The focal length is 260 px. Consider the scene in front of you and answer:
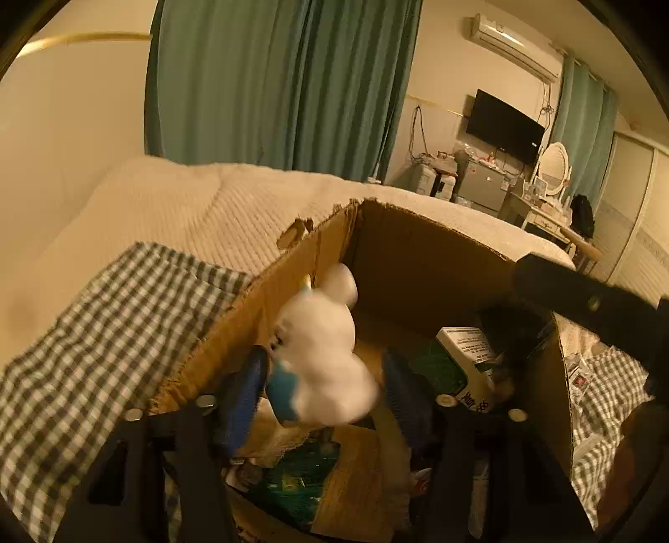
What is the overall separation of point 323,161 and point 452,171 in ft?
3.548

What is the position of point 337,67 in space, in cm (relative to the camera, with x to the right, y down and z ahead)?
(10.5, -174.6, 151.2)

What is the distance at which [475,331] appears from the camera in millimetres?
185

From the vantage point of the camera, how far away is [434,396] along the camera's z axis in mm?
79

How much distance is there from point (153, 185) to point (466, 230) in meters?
0.648

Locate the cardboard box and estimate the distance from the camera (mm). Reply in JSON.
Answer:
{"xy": [418, 259], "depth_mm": 248}

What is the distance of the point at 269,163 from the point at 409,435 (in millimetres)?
2064

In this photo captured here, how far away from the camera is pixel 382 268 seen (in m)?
0.273

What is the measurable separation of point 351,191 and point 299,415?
0.472 metres

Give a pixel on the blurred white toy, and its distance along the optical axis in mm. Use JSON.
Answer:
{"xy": [322, 355], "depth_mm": 102}

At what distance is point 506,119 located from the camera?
134.7 cm

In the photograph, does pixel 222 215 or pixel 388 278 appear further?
pixel 222 215

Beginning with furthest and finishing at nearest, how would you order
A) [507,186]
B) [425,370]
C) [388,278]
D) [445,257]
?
[507,186] → [388,278] → [445,257] → [425,370]

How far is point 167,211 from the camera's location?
37.5 cm

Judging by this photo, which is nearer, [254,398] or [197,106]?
[254,398]

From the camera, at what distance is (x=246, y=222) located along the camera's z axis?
1.224 ft

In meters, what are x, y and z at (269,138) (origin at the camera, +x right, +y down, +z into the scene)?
(-0.410, -1.090, 1.667)

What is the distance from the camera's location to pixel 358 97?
1667 mm

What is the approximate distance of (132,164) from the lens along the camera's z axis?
518 millimetres
